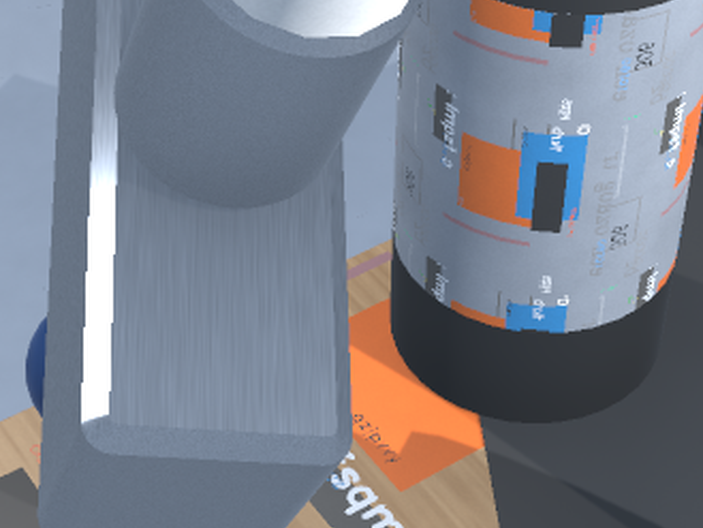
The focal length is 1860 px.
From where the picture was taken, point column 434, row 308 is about 21.8 inches away.
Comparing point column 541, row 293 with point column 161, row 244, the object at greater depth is point column 541, row 293.
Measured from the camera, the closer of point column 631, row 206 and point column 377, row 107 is point column 631, row 206.
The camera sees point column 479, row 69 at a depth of 18.9 inches.
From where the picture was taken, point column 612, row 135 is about 19.3 inches away.
